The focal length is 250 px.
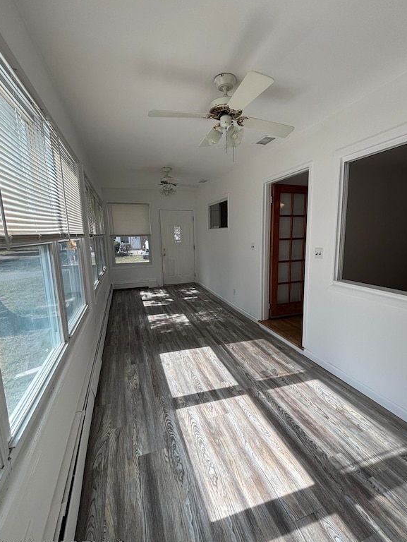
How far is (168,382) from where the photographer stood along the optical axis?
2460 mm

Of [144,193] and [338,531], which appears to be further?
[144,193]

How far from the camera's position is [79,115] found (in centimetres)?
238

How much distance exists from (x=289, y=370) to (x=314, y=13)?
2752mm

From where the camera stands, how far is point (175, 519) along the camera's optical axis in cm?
127

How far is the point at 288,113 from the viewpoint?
2.33m

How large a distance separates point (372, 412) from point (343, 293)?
102 centimetres

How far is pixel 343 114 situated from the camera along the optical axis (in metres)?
2.21

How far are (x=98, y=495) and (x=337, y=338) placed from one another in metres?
2.30

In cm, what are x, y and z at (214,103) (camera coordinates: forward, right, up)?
(185, 8, 124)

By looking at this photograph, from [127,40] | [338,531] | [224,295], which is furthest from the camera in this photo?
[224,295]

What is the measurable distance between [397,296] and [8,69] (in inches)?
107

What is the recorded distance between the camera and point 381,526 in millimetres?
1184

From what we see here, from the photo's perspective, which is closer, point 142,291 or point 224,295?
point 224,295

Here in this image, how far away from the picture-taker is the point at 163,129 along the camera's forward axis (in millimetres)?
2693

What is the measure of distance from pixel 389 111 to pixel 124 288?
233 inches

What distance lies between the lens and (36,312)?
133 cm

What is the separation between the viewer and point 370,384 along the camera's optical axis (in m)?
2.11

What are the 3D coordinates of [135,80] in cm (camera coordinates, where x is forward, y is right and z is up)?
(185, -50, 140)

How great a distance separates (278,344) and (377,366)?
4.14 feet

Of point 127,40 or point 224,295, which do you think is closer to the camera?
point 127,40

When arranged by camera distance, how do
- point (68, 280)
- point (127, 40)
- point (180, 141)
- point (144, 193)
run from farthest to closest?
point (144, 193) > point (180, 141) > point (68, 280) > point (127, 40)

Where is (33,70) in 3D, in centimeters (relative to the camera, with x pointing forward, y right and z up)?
(145, -96, 114)
